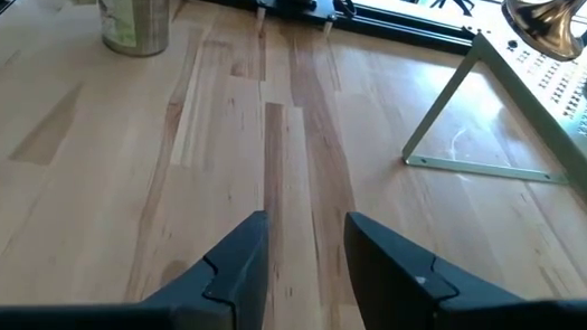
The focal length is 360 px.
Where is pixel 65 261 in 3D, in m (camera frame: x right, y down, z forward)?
(-0.158, 0.067, 0.243)

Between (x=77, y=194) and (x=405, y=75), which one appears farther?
(x=405, y=75)

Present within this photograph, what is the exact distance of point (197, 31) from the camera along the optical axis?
0.480 metres

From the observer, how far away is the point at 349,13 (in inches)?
22.98

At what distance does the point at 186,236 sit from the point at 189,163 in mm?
75

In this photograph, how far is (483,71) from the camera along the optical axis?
0.614 meters

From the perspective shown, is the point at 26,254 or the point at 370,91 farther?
the point at 370,91

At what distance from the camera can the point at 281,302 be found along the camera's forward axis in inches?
10.40

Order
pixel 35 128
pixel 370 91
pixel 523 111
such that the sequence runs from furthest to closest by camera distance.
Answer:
1. pixel 370 91
2. pixel 35 128
3. pixel 523 111

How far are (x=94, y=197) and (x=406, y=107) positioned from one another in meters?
0.379

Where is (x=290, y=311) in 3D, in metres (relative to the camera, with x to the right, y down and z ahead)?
(-0.003, 0.106, 0.262)

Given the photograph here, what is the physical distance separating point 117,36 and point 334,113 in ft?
0.859

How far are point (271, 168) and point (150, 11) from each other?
0.719 ft

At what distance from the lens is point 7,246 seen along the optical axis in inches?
9.41

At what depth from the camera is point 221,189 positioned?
31.7 centimetres

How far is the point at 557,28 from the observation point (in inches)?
10.43

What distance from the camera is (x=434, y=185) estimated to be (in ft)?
1.289

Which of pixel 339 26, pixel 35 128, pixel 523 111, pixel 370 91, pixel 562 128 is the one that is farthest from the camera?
pixel 339 26

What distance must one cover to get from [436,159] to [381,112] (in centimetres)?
8.8

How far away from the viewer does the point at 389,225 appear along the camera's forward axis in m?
0.340

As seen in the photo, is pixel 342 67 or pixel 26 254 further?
pixel 342 67

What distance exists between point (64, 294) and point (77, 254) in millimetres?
29

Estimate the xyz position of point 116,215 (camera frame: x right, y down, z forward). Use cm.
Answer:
(-13.7, 3.9, 27.5)
